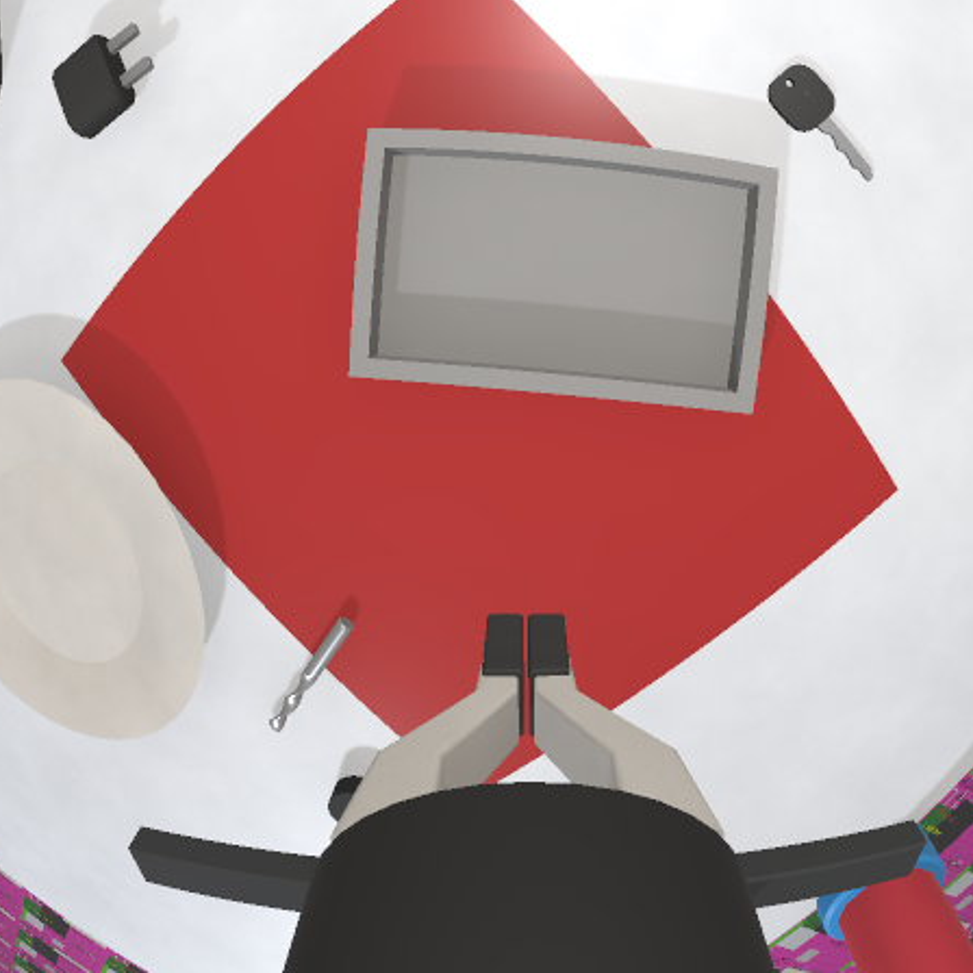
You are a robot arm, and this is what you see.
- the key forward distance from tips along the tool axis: 0.130 m
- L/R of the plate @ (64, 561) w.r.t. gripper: Left
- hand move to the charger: Left: 0.185 m, up: 0.179 m and forward: 0.121 m
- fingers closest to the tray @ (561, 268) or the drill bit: The tray
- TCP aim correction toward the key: Right: 0.120 m and up: 0.157 m
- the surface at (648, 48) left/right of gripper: Right
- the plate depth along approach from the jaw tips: 0.133 m
